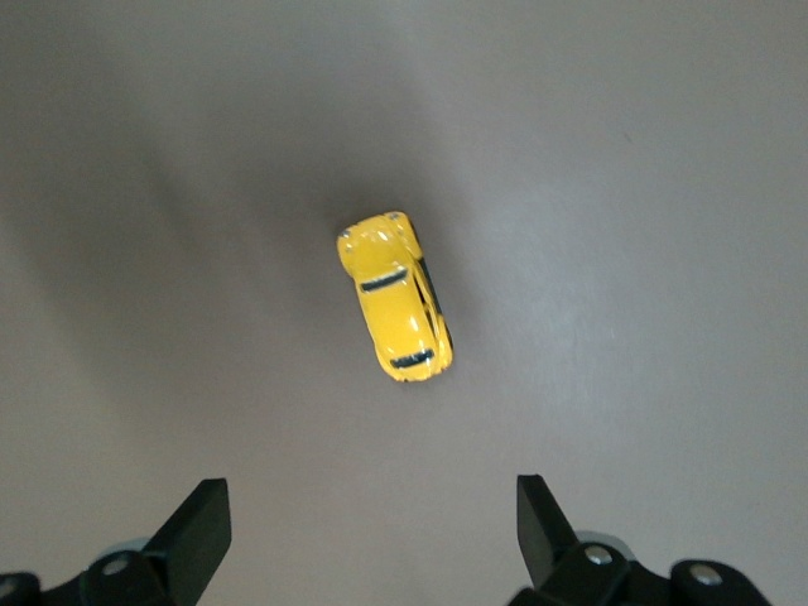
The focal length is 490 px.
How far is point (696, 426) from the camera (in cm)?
30.3
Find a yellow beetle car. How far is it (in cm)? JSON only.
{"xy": [380, 249], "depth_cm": 27.8}
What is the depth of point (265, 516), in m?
0.343
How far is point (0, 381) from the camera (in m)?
0.346
